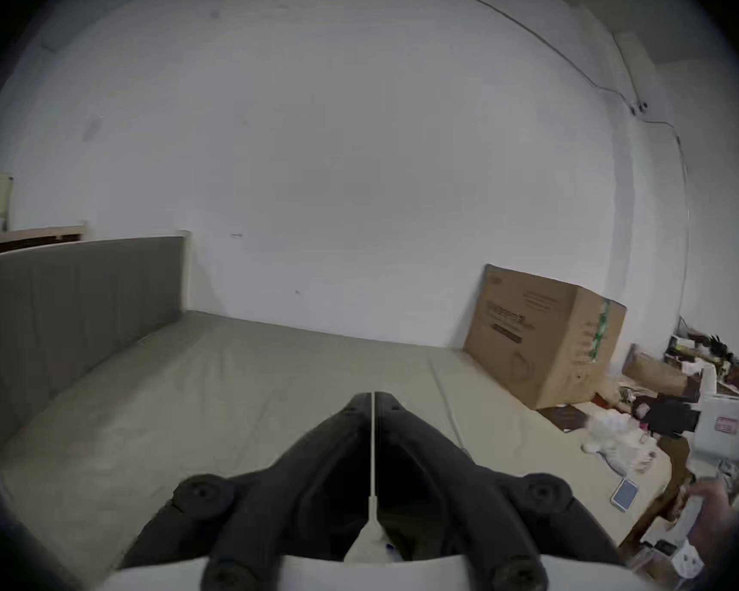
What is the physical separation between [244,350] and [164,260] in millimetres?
514

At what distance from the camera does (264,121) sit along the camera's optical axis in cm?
89.2

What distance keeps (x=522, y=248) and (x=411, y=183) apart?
752mm

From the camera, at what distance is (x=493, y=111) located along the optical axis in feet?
3.373

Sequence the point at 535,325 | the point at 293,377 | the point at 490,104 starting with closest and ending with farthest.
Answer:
the point at 293,377 → the point at 535,325 → the point at 490,104

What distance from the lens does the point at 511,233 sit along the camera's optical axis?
47.25 inches

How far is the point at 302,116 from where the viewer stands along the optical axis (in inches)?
36.10

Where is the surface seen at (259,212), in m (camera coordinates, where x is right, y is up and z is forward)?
(-0.496, 0.373, 0.994)

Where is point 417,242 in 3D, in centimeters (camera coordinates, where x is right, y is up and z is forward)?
(23.2, 25.7, 114.1)

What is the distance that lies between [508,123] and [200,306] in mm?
1972

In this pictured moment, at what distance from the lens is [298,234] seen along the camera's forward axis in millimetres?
1045

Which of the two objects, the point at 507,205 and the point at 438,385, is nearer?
the point at 438,385

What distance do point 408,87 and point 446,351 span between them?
55.62 inches

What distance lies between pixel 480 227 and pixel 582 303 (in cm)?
66.7

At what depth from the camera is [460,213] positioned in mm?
1142

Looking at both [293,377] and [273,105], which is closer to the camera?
[293,377]

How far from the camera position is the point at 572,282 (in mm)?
1329

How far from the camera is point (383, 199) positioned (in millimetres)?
1070

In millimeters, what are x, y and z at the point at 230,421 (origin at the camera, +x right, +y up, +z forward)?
(-319, -289, 457)

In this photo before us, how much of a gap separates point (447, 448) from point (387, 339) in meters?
1.169

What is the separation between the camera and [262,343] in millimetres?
887

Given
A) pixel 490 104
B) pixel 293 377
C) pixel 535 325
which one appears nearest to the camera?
pixel 293 377

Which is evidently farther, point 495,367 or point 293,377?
point 495,367
